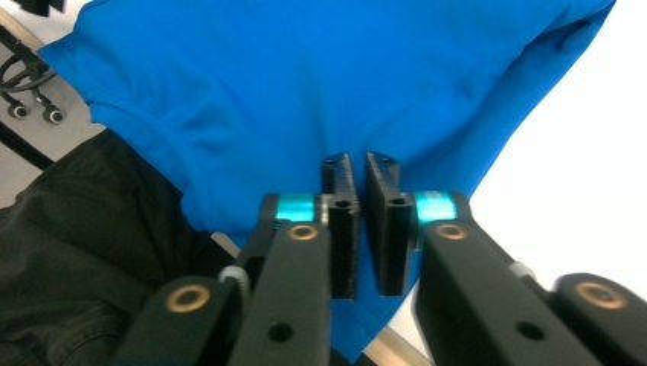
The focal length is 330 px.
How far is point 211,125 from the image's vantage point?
19.2 centimetres

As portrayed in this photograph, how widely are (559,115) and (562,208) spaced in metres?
0.056

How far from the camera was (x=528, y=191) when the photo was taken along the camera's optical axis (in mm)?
204

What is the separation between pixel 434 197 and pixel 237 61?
0.160 meters

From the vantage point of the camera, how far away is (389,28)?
179 millimetres

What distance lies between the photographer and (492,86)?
0.588 feet

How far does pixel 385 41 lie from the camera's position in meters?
0.179

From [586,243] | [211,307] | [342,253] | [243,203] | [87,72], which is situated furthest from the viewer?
[87,72]

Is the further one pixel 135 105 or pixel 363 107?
pixel 135 105

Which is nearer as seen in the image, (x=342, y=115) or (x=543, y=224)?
(x=342, y=115)

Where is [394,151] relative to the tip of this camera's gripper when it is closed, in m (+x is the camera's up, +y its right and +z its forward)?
(0.022, 0.027, 0.054)

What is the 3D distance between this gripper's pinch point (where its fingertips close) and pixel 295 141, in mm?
76

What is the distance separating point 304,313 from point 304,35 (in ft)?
0.551

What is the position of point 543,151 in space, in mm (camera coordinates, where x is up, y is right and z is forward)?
(19, 134, 199)

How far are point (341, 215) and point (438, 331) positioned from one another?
1.36 inches

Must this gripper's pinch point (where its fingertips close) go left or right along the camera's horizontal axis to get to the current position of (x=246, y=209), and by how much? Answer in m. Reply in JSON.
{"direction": "left", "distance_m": 0.048}

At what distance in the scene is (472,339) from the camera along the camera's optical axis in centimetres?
5.2

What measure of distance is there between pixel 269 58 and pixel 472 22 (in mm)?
113

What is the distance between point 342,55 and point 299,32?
0.093 feet

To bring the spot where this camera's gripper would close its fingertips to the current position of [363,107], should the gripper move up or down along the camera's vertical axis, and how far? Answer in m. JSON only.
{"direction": "up", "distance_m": 0.046}

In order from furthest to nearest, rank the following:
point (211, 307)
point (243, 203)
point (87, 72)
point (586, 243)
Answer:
point (87, 72)
point (586, 243)
point (243, 203)
point (211, 307)

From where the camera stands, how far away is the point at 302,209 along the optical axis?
0.090 meters

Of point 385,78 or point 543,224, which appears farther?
point 543,224

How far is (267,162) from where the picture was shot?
17.7 cm

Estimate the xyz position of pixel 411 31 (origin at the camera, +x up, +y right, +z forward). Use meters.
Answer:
(0.082, 0.048, 0.178)

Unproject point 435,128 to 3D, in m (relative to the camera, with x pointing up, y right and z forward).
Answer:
(0.027, 0.058, 0.169)

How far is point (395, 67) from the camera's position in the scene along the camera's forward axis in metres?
0.178
